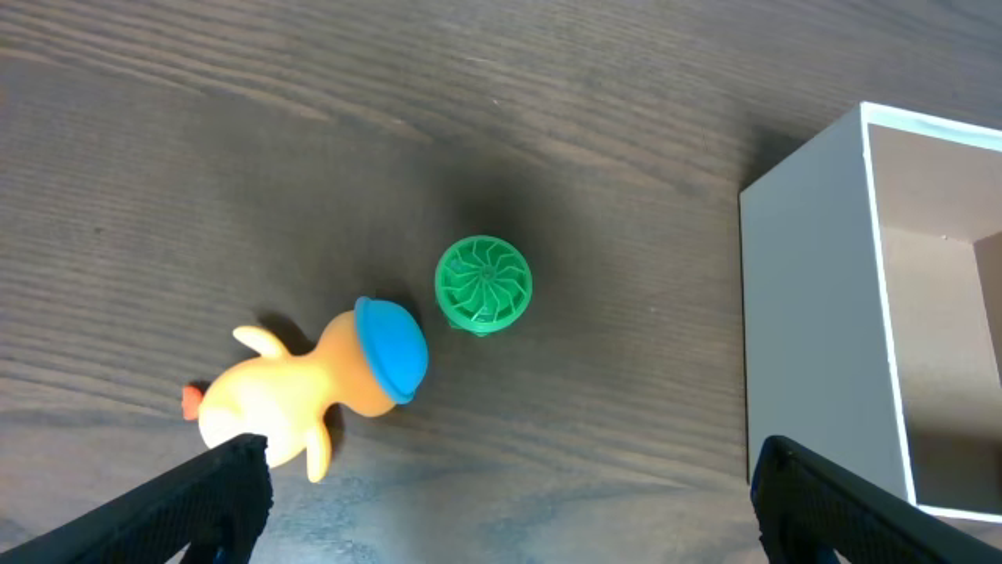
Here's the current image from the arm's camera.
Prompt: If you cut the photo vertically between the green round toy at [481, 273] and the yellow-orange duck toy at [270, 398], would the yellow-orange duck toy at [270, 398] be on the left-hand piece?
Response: Yes

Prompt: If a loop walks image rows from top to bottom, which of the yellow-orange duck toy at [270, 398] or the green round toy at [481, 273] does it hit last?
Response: The yellow-orange duck toy

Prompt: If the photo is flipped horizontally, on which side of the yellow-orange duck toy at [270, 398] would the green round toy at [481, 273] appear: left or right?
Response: Left

